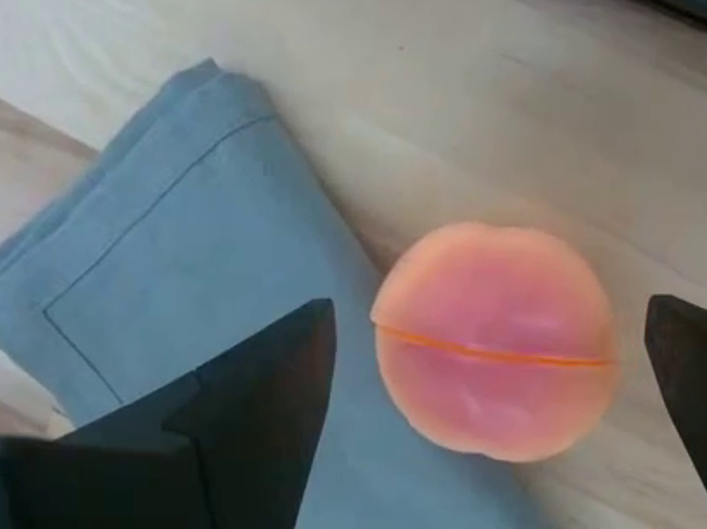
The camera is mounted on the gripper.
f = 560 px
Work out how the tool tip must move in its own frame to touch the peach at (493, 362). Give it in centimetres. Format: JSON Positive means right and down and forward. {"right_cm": 0.0, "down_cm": 1.0, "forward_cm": -0.2}
